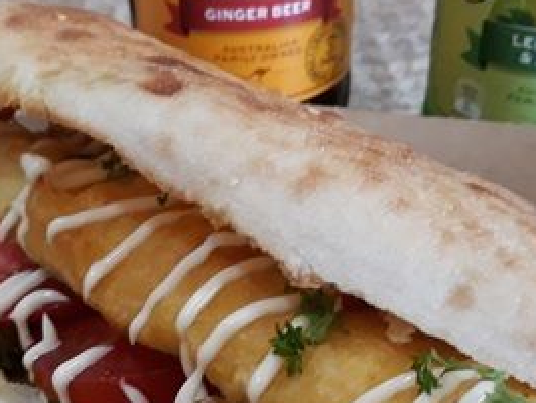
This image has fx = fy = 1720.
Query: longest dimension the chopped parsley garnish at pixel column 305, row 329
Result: 1.9 cm
